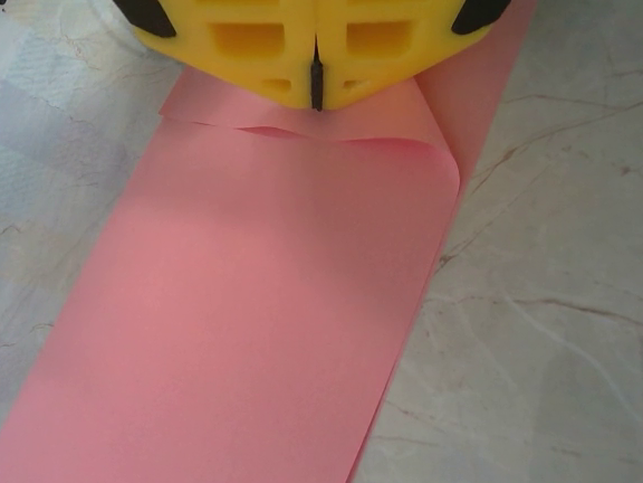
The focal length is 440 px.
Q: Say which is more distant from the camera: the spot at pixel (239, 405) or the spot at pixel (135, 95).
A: spot at pixel (135, 95)
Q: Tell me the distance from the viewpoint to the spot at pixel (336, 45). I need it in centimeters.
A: 6.7
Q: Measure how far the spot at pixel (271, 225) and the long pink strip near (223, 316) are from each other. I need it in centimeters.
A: 2.1
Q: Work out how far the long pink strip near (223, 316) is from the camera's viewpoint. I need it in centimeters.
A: 9.0
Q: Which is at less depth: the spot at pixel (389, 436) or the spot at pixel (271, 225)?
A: spot at pixel (389, 436)
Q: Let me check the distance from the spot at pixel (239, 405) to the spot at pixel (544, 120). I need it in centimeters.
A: 6.9
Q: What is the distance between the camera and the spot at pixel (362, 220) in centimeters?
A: 7.7
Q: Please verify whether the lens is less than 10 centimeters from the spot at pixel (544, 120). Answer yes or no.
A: Yes
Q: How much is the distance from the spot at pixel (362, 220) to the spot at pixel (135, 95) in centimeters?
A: 11.5
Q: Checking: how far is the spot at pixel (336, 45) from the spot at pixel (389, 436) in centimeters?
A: 5.8
